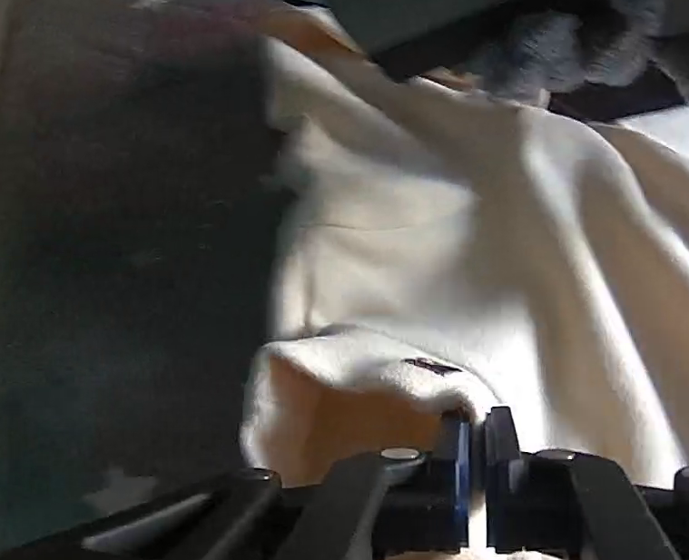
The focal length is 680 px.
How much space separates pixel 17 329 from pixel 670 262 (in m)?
0.234

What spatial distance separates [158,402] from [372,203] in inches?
4.06

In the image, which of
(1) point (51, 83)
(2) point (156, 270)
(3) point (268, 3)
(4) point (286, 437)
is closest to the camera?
(4) point (286, 437)

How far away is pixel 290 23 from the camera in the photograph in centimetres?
31.5

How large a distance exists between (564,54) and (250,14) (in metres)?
0.199

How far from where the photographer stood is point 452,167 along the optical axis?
254 millimetres

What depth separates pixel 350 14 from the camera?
207mm

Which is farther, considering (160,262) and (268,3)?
(268,3)

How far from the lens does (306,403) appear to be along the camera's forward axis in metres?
0.170

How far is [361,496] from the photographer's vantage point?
8.5cm

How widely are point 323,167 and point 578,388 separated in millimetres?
126

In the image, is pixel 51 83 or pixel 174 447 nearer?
pixel 174 447

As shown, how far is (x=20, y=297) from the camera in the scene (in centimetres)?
23.1

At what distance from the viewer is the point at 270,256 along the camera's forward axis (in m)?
0.239

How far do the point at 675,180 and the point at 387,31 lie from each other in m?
0.131

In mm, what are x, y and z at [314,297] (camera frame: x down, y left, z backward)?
(6, 10, -219)

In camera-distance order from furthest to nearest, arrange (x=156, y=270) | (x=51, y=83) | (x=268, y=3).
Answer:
(x=268, y=3) > (x=51, y=83) > (x=156, y=270)

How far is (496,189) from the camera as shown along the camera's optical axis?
24.2 centimetres

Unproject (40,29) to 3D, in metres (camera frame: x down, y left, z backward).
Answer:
(-0.140, 0.182, -0.344)

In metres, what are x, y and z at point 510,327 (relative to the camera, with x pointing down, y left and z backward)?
(0.015, -0.053, -0.211)

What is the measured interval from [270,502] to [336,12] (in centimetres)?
16.7

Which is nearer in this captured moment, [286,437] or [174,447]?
[286,437]

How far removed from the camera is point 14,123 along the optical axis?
0.292 metres
